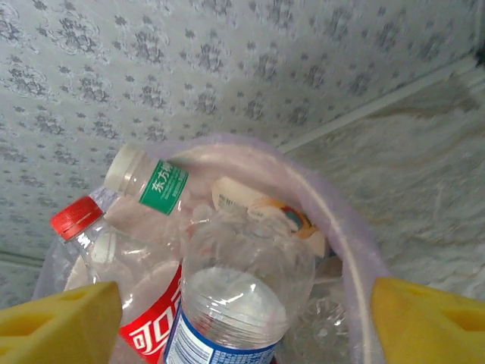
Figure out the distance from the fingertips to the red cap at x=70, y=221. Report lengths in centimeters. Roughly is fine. Distance is 15 cm.
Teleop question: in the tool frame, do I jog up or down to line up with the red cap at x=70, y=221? It's down.
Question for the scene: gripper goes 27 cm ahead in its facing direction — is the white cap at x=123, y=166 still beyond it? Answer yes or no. No.
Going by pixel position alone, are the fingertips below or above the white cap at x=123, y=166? The fingertips appear below the white cap at x=123, y=166 in the photo.
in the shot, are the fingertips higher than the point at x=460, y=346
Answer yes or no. Yes.
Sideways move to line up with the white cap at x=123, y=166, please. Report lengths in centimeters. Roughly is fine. That's 9 cm left.
